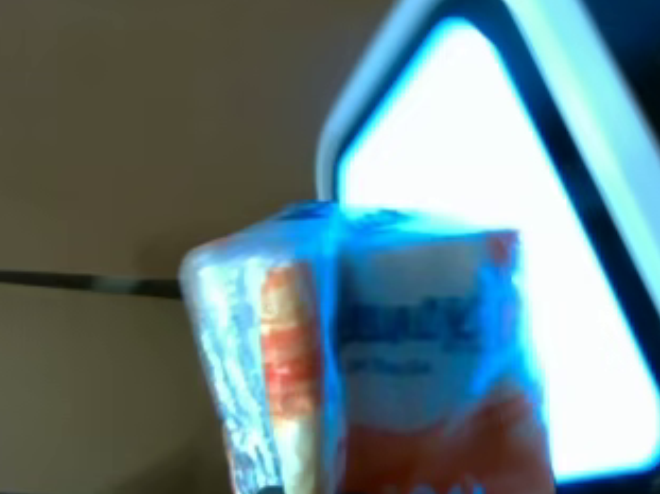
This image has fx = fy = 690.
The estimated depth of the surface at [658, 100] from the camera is 10 cm.
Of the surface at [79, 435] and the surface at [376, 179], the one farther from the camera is the surface at [79, 435].
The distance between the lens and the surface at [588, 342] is 10 cm.
